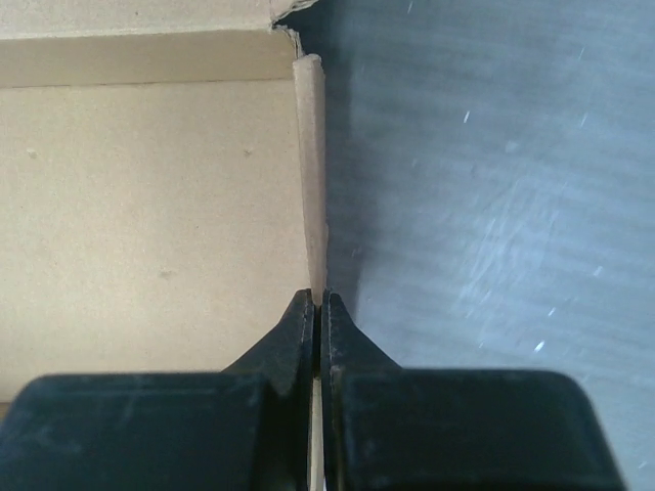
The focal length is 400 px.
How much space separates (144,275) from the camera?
0.641ft

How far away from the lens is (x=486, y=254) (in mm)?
172

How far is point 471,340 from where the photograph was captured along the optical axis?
0.19m

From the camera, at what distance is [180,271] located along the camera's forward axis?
0.630 ft

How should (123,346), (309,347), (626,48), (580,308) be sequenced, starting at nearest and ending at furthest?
(309,347) < (626,48) < (580,308) < (123,346)

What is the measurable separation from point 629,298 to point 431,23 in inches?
5.46

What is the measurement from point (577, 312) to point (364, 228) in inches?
3.91

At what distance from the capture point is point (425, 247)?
176mm

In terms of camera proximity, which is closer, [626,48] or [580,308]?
[626,48]

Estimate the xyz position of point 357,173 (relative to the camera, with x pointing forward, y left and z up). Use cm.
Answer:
(17.0, -1.5, 3.3)

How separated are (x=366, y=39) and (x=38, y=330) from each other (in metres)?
0.22

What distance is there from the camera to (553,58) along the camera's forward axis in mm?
145

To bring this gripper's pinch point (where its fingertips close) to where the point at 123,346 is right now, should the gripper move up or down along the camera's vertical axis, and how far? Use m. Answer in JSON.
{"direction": "down", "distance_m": 0.033}

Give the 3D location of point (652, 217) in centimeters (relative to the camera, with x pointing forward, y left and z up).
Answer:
(15.6, -13.0, 1.3)

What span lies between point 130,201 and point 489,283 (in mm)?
166

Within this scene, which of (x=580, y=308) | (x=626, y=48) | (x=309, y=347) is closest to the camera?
(x=309, y=347)

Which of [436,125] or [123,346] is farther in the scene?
[123,346]

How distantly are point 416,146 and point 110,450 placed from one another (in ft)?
0.51

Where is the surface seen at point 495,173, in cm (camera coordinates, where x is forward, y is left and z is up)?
(16.1, -7.0, 3.1)

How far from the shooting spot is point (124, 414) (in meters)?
0.03

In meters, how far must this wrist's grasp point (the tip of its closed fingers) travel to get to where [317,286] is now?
0.02

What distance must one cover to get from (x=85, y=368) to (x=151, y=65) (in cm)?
16.2

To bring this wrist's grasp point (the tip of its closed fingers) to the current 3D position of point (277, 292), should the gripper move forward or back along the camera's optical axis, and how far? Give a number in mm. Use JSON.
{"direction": "forward", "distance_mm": 39}

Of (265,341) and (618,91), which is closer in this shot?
(265,341)

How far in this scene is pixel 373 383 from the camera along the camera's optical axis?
0.112ft

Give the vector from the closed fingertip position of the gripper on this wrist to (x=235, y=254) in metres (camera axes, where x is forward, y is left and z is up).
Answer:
(0.036, 0.038, 0.016)

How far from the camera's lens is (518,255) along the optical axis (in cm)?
17.0
